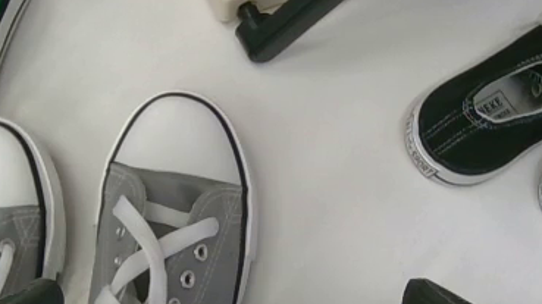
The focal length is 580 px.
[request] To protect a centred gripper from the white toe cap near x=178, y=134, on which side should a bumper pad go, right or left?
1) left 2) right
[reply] 1
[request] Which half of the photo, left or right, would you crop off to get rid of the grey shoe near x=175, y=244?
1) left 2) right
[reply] 1
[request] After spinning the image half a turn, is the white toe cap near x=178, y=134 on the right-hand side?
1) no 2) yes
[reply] 2
